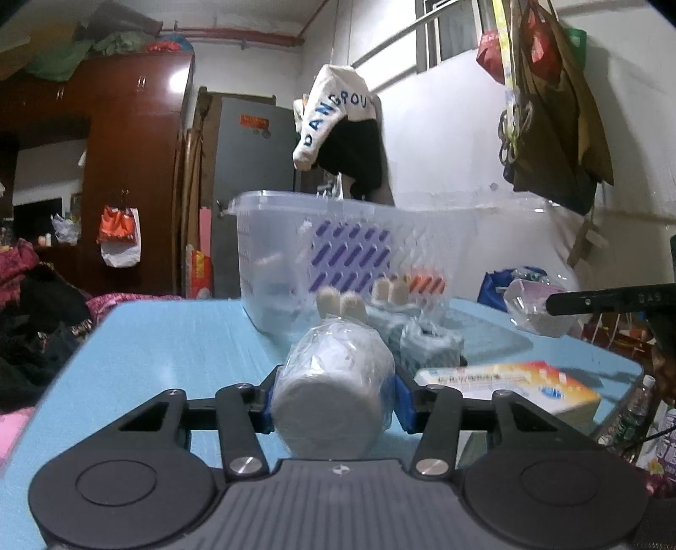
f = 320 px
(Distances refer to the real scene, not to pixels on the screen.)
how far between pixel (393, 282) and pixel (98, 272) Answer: Estimated: 247.3 centimetres.
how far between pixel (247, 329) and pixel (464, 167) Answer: Estimated: 104.8 centimetres.
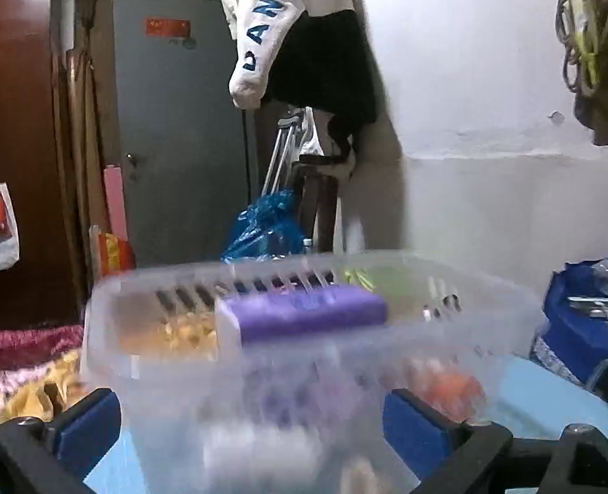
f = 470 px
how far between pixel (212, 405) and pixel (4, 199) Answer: Estimated: 224.9 centimetres.
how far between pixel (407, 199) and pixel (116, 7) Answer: Estimated: 209.1 centimetres.
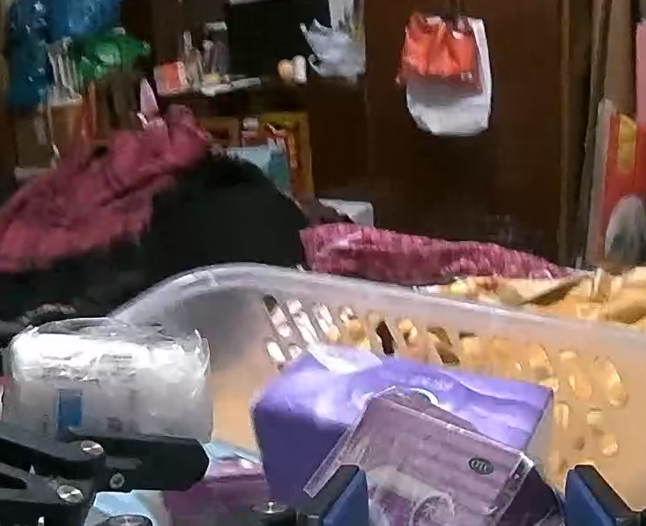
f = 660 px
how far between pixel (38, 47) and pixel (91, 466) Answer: Estimated: 334.3 centimetres.
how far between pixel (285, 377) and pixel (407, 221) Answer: Estimated: 239.3 centimetres.
